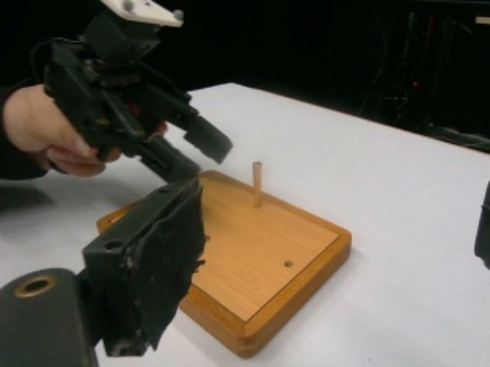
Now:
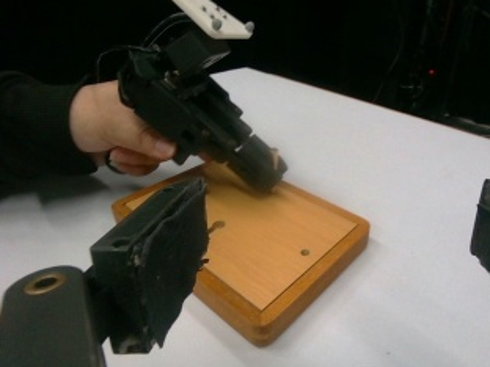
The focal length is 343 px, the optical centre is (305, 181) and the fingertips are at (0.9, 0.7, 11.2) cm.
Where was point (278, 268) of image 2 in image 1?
[262, 280]
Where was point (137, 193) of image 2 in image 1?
[124, 209]
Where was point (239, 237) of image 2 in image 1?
[222, 250]
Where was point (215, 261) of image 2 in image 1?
[199, 274]
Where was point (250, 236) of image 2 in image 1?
[233, 248]
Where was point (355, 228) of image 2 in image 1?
[338, 238]
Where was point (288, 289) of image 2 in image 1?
[271, 300]
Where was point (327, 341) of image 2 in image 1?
[312, 350]
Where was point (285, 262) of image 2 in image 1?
[268, 274]
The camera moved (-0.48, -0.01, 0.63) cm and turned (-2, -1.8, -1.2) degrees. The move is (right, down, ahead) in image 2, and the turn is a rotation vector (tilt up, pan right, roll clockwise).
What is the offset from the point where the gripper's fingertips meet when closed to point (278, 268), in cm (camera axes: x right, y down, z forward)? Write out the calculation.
In image 1: (262, 280)
Lens distortion: small
With the camera's turn undone = (262, 280) rotated by (2, 1.8, 1.2) degrees = (271, 266)
Shift in x = 271 − 278 = -7 px, too small to triangulate
Depth by eye ≈ 21.6 cm
Right of the camera = (x − centre x) × depth ÷ focal length = (278 − 305) × 21.6 ÷ 343 = -1.7 cm
Down from the camera = (y − centre y) × depth ÷ focal length = (268 − 181) × 21.6 ÷ 343 = 5.5 cm
From the fingertips = (right, down, depth) − fingertips = (-1.7, 5.5, 21.6) − (0.9, 0.7, 11.2) = (-2.6, 4.8, 10.4) cm
Between the fingers? no
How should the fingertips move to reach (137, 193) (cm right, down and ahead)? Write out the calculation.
In image 1: (124, 209)
Lens distortion: small
With the camera's turn undone = (124, 209) rotated by (2, 1.8, 1.2) degrees = (137, 193)
Shift in x = 137 − 137 = 0 px, too small to triangulate
Depth by eye ≈ 28.5 cm
Right of the camera = (x − centre x) × depth ÷ focal length = (137 − 305) × 28.5 ÷ 343 = -14.0 cm
Down from the camera = (y − centre y) × depth ÷ focal length = (193 − 181) × 28.5 ÷ 343 = 1.0 cm
From the fingertips = (right, down, depth) − fingertips = (-14.0, 1.0, 28.5) − (0.9, 0.7, 11.2) = (-14.9, 0.3, 17.3) cm
Between the fingers? no
